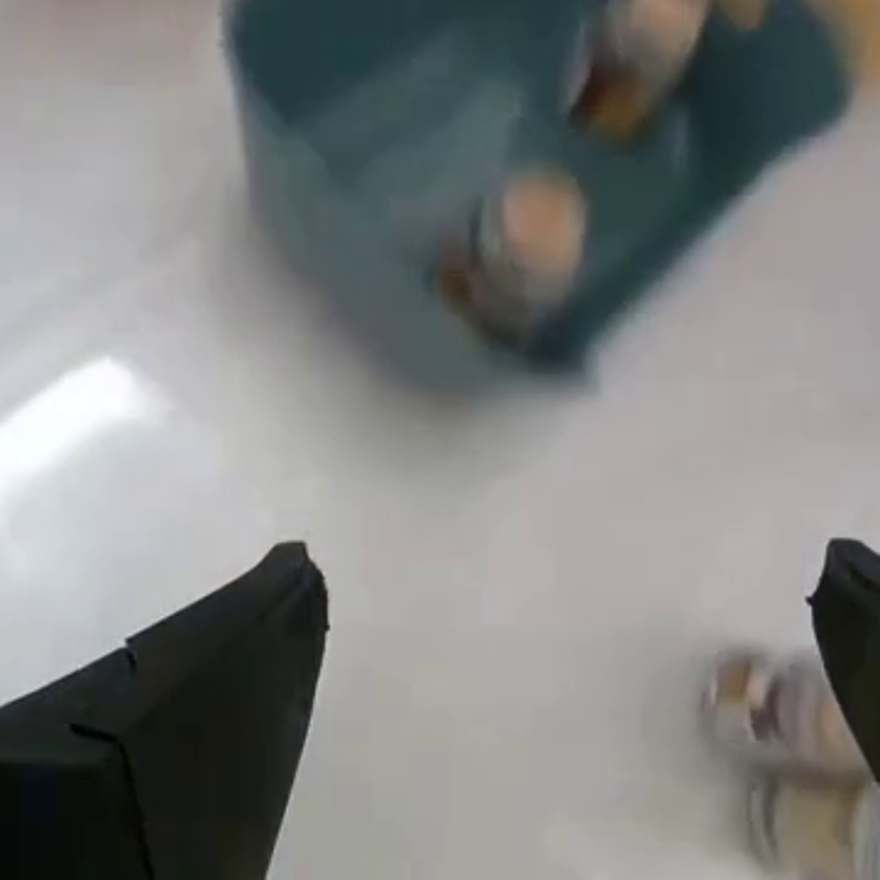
What's the sideways correction so the jaws line up with the teal bin located at (404,94)? Tell me briefly.
=> Approximately 46 mm left.
how far till the fingertips are even with the teal bin located at (404,94)
Tell me briefly.
=> 230 mm in the pointing direction.
wrist camera vertical offset from the tool axis to the teal bin located at (404,94)
Tell me briefly.
=> A correction of 79 mm up.
